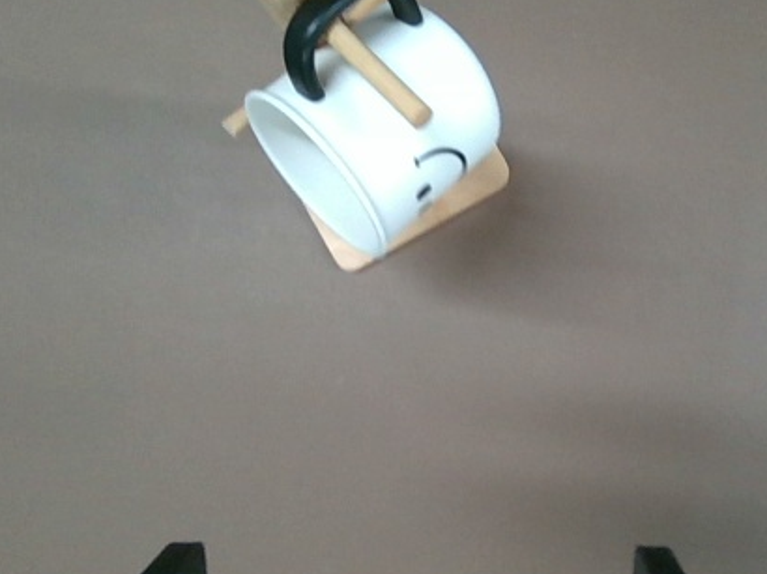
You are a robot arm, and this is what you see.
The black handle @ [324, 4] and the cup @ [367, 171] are 6.6 cm apart.
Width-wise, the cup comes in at 10.0 cm.
